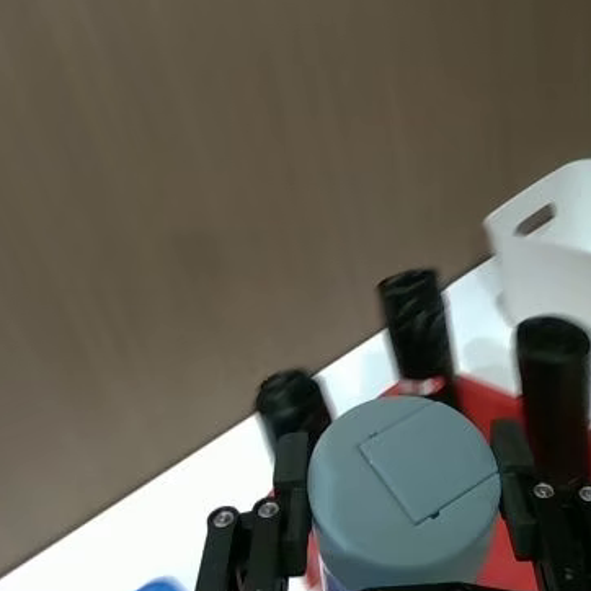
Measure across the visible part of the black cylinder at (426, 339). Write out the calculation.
True size ≈ 4.0 cm
Edge pixels: (391, 347), (447, 335)
Apparent size = √((447 − 391)² + (347 − 335)²) = 57 px
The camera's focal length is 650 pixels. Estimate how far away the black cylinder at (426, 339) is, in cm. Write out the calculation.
Depth = focal length × true size / apparent size = 650 × 4.0 / 57 = 45.6 cm
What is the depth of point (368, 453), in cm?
17.6
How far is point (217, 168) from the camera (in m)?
0.531
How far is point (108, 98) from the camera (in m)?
0.463
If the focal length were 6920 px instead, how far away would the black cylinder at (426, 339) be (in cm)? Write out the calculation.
Depth = focal length × true size / apparent size = 6920 × 4.0 / 57 = 485.6 cm
